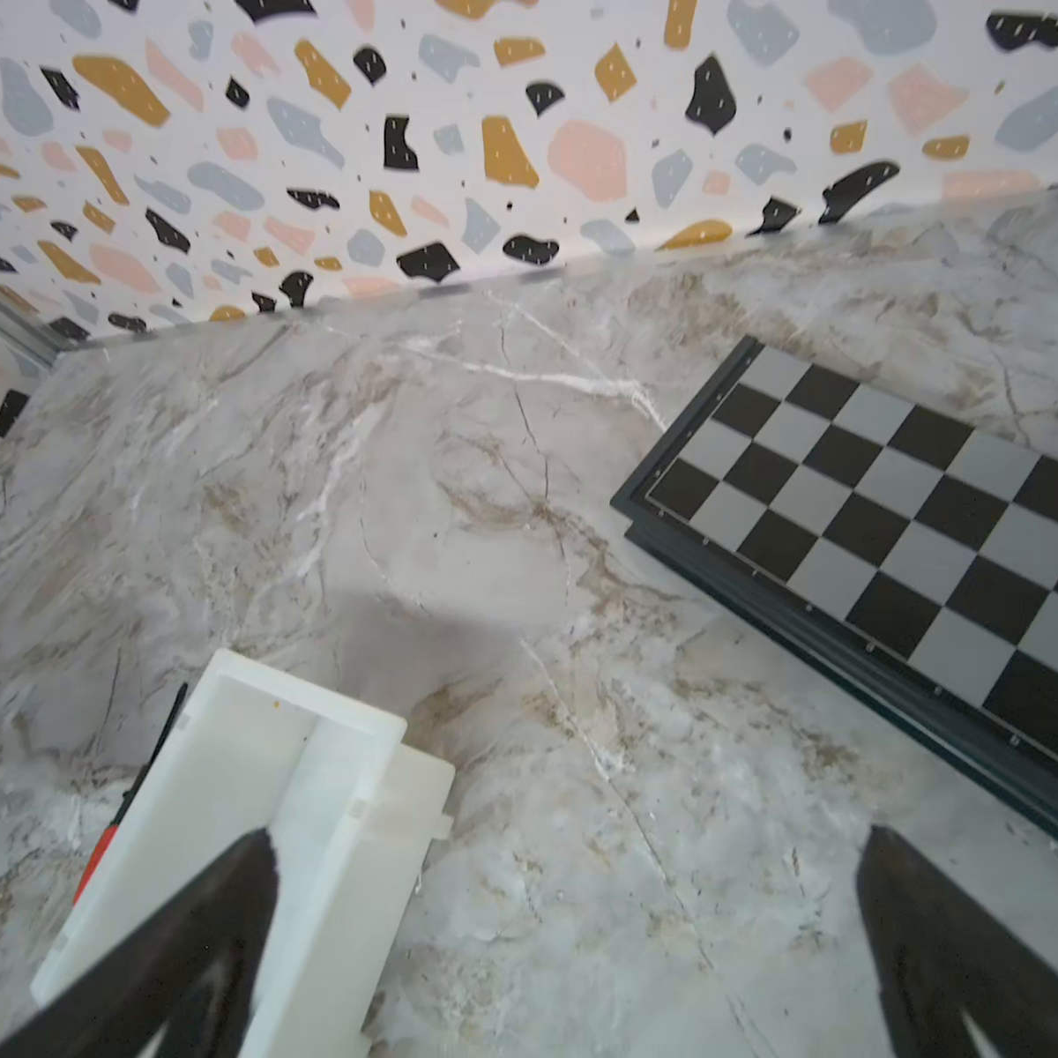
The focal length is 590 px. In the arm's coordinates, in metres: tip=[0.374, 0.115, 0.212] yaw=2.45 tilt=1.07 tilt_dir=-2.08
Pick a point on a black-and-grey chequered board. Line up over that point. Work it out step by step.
Black-and-grey chequered board: at (972, 549)
Going straight down, the gripper lands at: (715, 915)
Gap right in the picture ≈ 0.126 m
Gap up in the picture ≈ 0.121 m
Picture right, in the arm's axes = (cos(yaw), sin(yaw)) = (cos(2.45), sin(2.45)) = (-0.770, 0.638)
Picture up, in the arm's axes = (-sin(yaw), cos(yaw)) = (-0.638, -0.770)
Move = gap right * picture right + gap up * picture up = 0.126 * (-0.770, 0.638) + 0.121 * (-0.638, -0.770) = (-0.174, -0.013) m
Goal = tip + move = (0.374, 0.115) + (-0.174, -0.013) = (0.200, 0.102) m
Length of the move = sqrt((-0.174)^2 + (-0.013)^2) = 0.174 m
Already lined up (within 0.02 m)? 0.174 >= 0.02, so no
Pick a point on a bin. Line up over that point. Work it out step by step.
Bin: at (249, 778)
Going straight down, the gripper lands at: (715, 915)
Gap right in the picture ≈ -0.236 m
Gap up in the picture ≈ 0.058 m
Picture right, in the arm's axes = (cos(yaw), sin(yaw)) = (cos(2.45), sin(2.45)) = (-0.770, 0.638)
Picture up, in the arm's axes = (-sin(yaw), cos(yaw)) = (-0.638, -0.770)
Move = gap right * picture right + gap up * picture up = -0.236 * (-0.770, 0.638) + 0.058 * (-0.638, -0.770) = (0.145, -0.195) m
Goal = tip + move = (0.374, 0.115) + (0.145, -0.195) = (0.519, -0.080) m
Length of the move = sqrt(0.145^2 + (-0.195)^2) = 0.243 m
Already lined up (within 0.02 m)? 0.243 >= 0.02, so no
